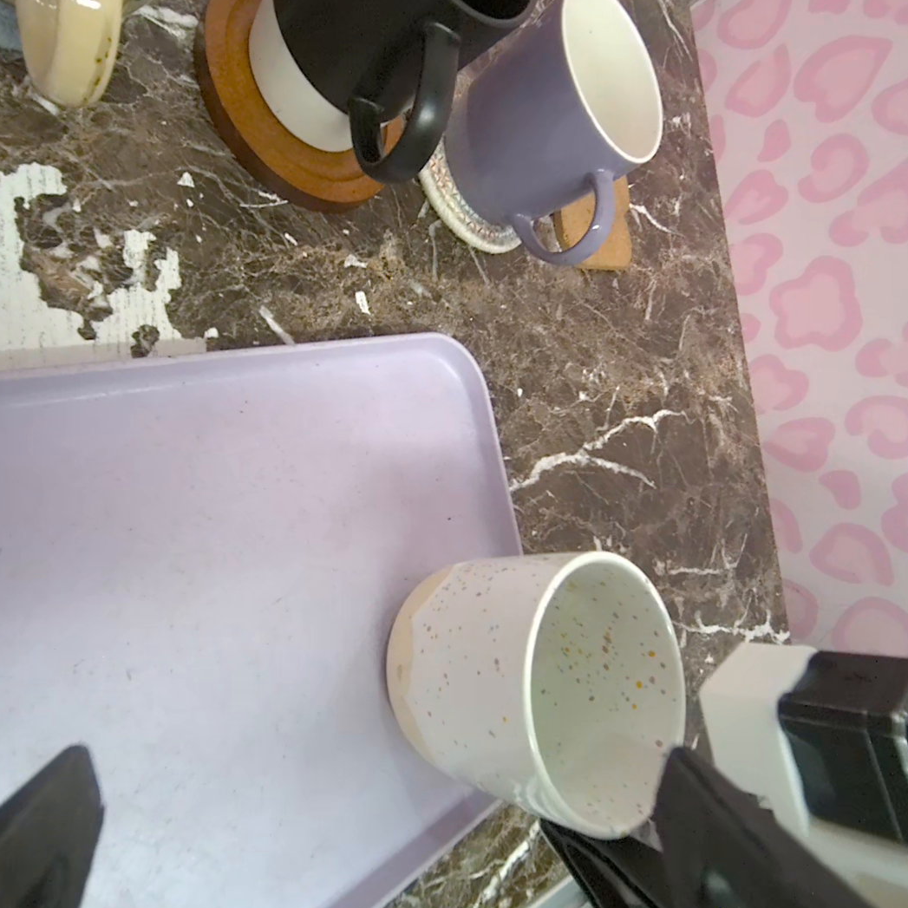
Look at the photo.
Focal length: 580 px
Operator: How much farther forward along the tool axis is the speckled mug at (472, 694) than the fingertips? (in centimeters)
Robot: 8.8 cm
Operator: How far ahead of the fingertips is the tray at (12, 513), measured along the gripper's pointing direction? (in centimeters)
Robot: 10.3 cm
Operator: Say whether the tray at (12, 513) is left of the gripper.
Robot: yes
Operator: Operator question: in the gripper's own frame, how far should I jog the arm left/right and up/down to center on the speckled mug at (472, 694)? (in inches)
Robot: 1.5 in to the right and 3.1 in down
